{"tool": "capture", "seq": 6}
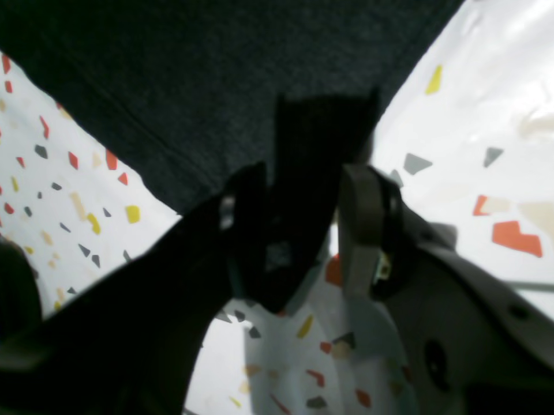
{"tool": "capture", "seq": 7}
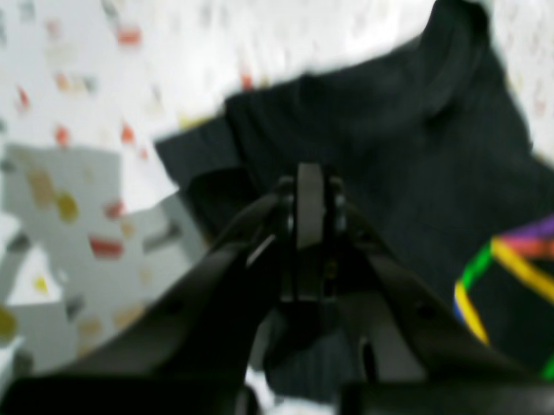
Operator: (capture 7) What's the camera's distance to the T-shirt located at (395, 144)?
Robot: 174 millimetres
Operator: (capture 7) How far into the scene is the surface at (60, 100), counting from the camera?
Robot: 160 millimetres
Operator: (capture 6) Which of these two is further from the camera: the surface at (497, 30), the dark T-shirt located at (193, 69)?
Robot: the dark T-shirt located at (193, 69)
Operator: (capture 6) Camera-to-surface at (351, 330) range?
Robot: 121 millimetres
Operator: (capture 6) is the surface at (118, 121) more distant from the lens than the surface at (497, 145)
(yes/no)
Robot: yes
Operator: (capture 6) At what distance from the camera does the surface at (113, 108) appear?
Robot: 144 millimetres
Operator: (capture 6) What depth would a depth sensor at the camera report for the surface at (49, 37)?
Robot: 150 millimetres
